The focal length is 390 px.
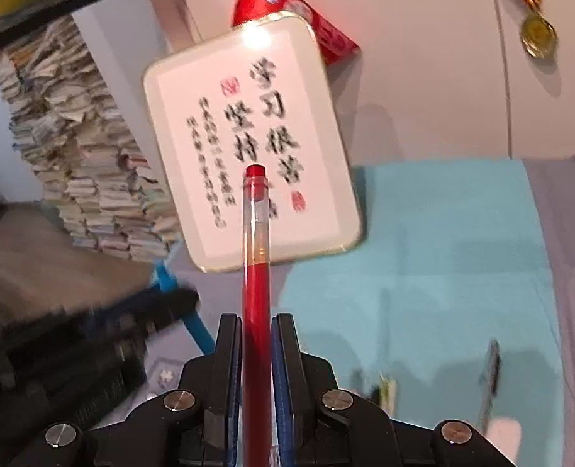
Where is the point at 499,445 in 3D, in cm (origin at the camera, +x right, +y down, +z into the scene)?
(13.3, 12.9, 18.6)

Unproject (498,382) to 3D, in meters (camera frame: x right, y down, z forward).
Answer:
(0.152, 0.106, 0.233)

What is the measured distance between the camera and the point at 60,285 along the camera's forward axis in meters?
1.488

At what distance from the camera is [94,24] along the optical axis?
0.635 metres

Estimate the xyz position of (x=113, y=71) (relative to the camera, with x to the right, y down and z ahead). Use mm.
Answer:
(-362, -343, 707)

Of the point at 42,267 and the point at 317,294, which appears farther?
the point at 42,267

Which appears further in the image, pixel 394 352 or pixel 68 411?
pixel 394 352

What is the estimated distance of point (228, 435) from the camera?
74 millimetres

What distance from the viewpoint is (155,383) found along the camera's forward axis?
0.325 meters

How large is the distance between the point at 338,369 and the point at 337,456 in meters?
0.230

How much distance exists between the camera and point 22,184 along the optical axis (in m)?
2.270

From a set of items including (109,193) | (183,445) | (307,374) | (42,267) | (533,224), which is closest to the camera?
(183,445)

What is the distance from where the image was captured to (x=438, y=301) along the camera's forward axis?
1.003ft

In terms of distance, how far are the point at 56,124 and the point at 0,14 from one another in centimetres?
46.3

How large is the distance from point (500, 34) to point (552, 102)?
13.5cm

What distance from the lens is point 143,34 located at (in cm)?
61.7

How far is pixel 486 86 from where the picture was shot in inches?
20.34

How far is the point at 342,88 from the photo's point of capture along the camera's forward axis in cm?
62.3

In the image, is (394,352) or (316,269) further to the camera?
(316,269)

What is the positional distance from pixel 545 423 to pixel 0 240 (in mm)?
2978

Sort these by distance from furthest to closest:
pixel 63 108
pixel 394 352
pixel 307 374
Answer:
pixel 63 108, pixel 394 352, pixel 307 374

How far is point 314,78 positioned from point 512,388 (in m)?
0.312

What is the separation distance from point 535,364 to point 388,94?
1.602 feet
